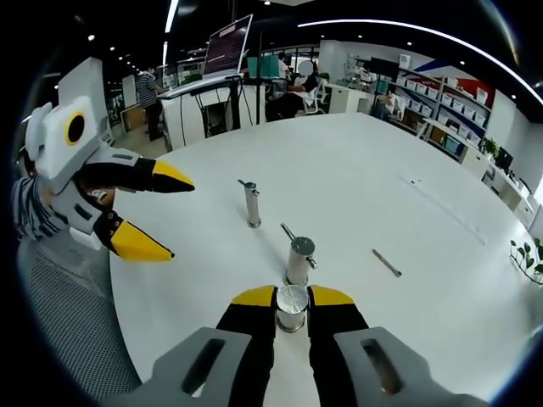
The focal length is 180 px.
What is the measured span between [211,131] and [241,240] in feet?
8.481

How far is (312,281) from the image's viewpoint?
7.10 inches

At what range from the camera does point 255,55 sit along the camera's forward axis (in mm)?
1291

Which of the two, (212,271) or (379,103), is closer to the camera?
(212,271)

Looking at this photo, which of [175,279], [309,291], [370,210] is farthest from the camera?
[370,210]

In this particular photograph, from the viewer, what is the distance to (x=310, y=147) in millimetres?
429

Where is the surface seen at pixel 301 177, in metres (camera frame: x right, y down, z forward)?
(0.035, -0.054, 0.325)

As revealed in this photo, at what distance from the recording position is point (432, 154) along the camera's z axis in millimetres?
532

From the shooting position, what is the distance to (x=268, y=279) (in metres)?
0.181

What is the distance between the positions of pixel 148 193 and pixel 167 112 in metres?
1.706

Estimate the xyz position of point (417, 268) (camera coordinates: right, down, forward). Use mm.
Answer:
(186, 84, 184)

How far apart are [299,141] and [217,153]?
214 mm

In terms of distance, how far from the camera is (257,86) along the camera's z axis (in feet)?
4.764

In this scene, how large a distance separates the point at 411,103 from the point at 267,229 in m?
5.205

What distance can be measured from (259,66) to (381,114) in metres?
2.779

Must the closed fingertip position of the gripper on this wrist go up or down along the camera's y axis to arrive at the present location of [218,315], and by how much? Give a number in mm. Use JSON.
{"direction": "down", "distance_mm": 46}

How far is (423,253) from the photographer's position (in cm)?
20.2

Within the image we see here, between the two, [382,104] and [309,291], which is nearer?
[309,291]

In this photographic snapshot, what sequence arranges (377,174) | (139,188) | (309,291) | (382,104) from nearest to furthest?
(309,291) → (139,188) → (377,174) → (382,104)

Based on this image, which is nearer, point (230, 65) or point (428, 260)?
point (428, 260)

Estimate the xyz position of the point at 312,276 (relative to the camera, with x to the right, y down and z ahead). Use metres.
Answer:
(0.033, 0.077, 0.185)

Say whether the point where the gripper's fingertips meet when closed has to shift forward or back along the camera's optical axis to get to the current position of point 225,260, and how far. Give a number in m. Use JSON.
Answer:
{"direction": "forward", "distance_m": 0.069}

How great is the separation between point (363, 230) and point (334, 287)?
101 millimetres

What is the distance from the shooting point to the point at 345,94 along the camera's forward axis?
259.1 cm

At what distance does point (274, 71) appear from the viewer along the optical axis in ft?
4.391

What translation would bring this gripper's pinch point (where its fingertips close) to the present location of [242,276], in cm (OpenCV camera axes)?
(-4.8, 1.4, 5.6)

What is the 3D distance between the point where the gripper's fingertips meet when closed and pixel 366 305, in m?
0.101
